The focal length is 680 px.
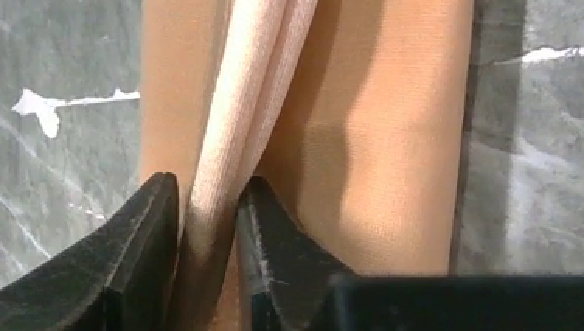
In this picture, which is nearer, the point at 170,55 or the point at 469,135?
the point at 469,135

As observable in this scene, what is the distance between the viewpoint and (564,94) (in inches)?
4.68

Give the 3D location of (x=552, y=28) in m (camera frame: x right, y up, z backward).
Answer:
(0.045, 0.024, -0.119)

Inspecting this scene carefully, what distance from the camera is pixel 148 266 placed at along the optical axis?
0.370ft

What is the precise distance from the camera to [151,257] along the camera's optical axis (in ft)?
0.376

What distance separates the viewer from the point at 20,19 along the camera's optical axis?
0.776 ft

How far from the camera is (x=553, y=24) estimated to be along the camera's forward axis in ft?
0.389

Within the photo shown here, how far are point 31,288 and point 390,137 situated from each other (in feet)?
0.217

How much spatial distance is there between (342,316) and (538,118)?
3.79 inches

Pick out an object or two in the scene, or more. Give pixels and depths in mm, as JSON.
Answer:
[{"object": "napkin", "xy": [401, 48], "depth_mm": 121}]

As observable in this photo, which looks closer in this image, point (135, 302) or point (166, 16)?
point (135, 302)

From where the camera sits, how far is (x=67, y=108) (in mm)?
220

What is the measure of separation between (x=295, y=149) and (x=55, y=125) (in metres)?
0.122

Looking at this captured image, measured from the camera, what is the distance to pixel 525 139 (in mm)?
124

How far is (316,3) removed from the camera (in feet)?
0.426

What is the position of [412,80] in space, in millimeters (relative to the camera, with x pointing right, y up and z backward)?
(21, 15, -119)

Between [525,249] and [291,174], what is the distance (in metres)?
0.045

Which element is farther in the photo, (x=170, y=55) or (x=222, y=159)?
(x=170, y=55)
